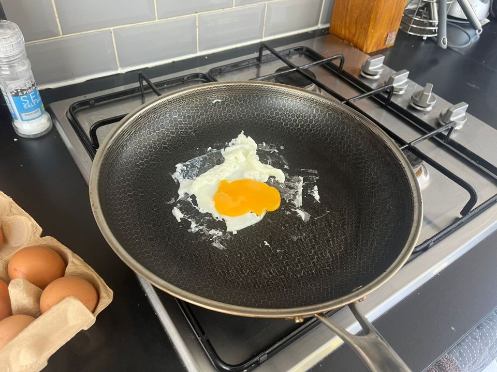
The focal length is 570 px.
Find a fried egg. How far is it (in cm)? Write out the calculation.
Location: (236, 186)
Endpoints: (173, 213), (278, 169)
Size in the image = √((278 − 173)² + (213 − 169)²) = 114 px
Real size ≈ 11.7 cm
Distance from the camera = focal length × real size ÷ size in the image = 570 × 11.7 ÷ 114 = 58.5 cm
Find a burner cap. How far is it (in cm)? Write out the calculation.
Location: (295, 78)
Endpoints: (275, 71), (313, 83)
Size in the image = √((313 − 275)² + (83 − 71)²) = 40 px
Real size ≈ 5.2 cm
Distance from the camera = focal length × real size ÷ size in the image = 570 × 5.2 ÷ 40 = 74.1 cm
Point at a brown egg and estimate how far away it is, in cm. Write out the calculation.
Location: (36, 265)
Endpoints: (8, 264), (65, 266)
Size in the image = √((65 − 8)² + (266 − 264)²) = 57 px
Real size ≈ 4.9 cm
Distance from the camera = focal length × real size ÷ size in the image = 570 × 4.9 ÷ 57 = 49.0 cm
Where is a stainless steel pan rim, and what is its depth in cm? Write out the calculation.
Location: (244, 309)
Endpoints: (91, 200), (412, 244)
Size in the image = √((412 − 91)² + (244 − 200)²) = 324 px
Real size ≈ 26.5 cm
Distance from the camera = focal length × real size ÷ size in the image = 570 × 26.5 ÷ 324 = 46.6 cm
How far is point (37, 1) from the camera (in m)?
0.635
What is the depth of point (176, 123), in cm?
62.9
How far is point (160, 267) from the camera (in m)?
0.502
